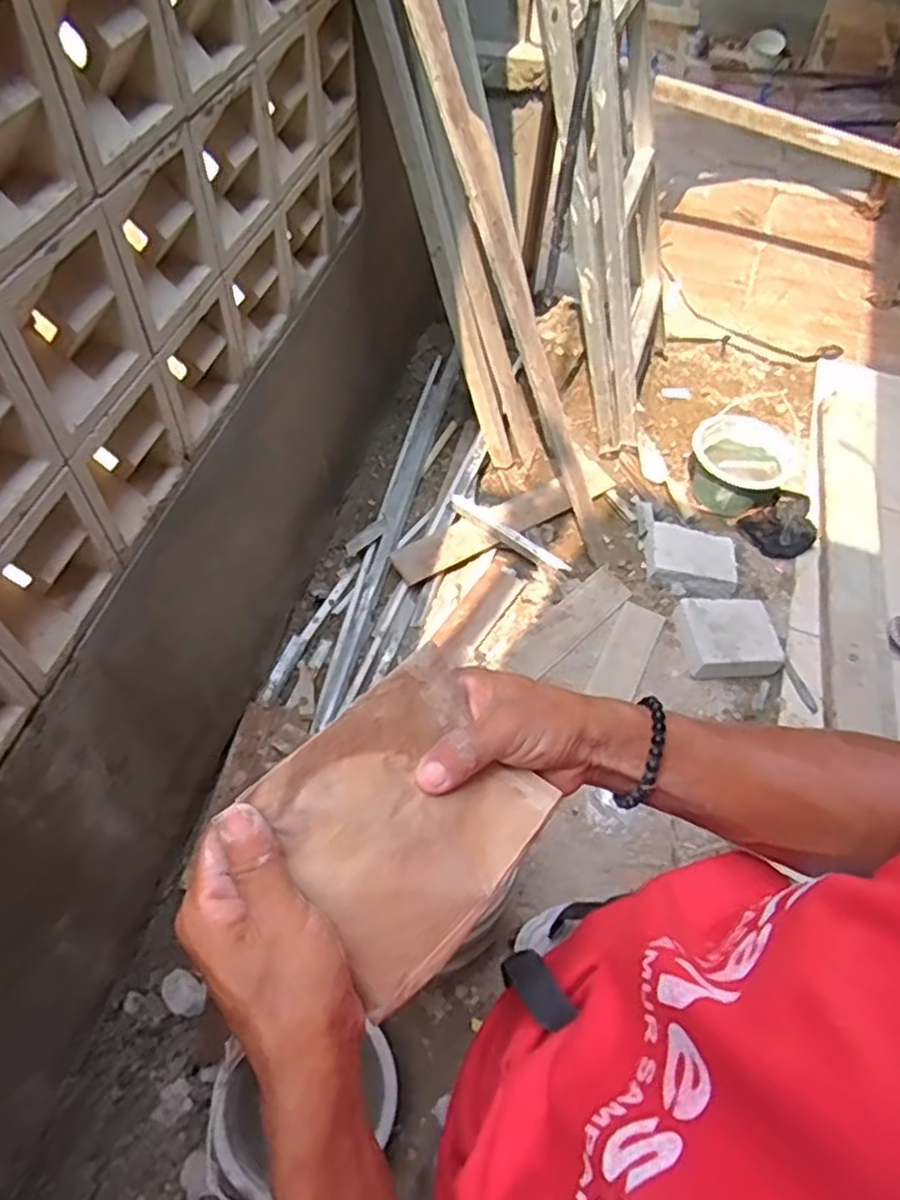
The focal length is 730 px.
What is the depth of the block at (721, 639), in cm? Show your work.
Opposite edges: (677, 637), (778, 638)
Physical span ~ 22.4 cm
Span in the image = sqrt((778 - 677)**2 + (638 - 637)**2) = 101 px
Distance = focal length * physical span / span in the image = 730 * 22.4 / 101 = 161.9 cm
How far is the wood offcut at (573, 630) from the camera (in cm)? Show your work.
Opposite edges: (513, 672), (617, 578)
Physical span ~ 31.6 cm
Span in the image = sqrt((617 - 513)**2 + (672 - 578)**2) = 140 px
Distance = focal length * physical span / span in the image = 730 * 31.6 / 140 = 164.8 cm
